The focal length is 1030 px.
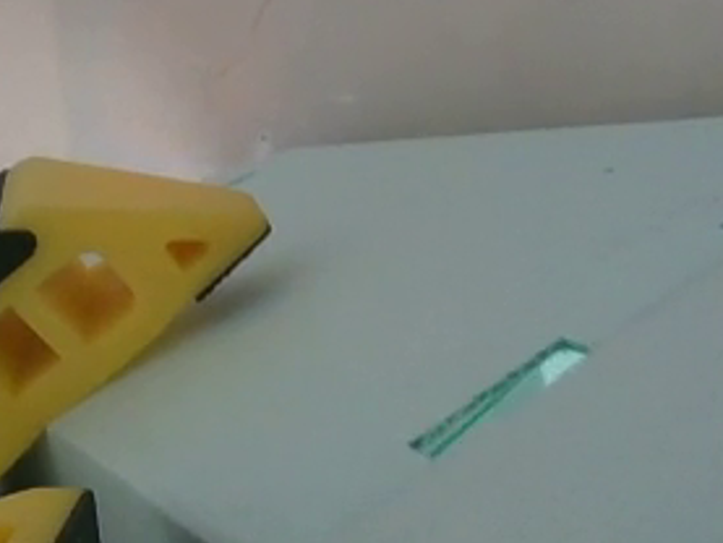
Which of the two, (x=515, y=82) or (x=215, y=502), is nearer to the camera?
(x=215, y=502)

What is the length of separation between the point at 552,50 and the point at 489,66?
0.018 meters

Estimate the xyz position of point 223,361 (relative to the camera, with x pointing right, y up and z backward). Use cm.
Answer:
(-1.8, -1.1, -13.2)

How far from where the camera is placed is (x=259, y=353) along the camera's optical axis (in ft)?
0.431

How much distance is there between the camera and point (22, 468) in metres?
0.135

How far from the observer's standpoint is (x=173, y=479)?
4.12 inches

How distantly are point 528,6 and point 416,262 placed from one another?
0.279 ft

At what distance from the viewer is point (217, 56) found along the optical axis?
0.997ft

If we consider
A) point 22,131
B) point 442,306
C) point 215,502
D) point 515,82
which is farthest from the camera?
point 22,131

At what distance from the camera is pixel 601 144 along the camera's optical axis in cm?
17.9

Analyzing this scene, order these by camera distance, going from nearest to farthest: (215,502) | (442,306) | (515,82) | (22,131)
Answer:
1. (215,502)
2. (442,306)
3. (515,82)
4. (22,131)

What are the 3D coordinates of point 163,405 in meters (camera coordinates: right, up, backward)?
(-0.024, -0.016, -0.124)

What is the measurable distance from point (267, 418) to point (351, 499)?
2.4cm

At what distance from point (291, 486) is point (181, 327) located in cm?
5.9

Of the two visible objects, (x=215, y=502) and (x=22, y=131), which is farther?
(x=22, y=131)

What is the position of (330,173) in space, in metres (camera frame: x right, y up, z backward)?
(-0.007, 0.021, -0.220)

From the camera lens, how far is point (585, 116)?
0.668 feet

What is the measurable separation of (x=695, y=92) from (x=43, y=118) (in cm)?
31.6

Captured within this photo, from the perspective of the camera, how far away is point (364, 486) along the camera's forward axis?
0.302ft

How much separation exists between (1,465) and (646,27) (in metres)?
0.133

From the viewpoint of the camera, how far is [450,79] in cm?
23.0

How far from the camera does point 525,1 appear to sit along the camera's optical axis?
0.208 m
